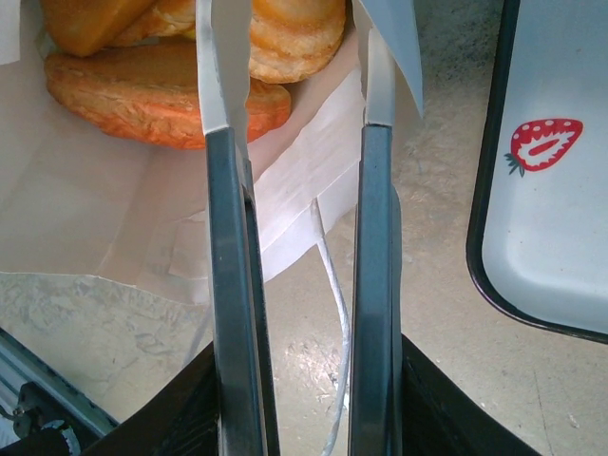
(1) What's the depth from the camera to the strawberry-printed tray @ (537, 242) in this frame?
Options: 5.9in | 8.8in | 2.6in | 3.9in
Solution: 8.8in
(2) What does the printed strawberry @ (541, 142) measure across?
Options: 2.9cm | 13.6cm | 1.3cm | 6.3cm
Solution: 2.9cm
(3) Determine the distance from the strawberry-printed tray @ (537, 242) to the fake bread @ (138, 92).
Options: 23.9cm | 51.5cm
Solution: 23.9cm
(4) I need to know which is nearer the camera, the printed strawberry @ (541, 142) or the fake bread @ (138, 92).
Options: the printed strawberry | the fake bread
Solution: the fake bread
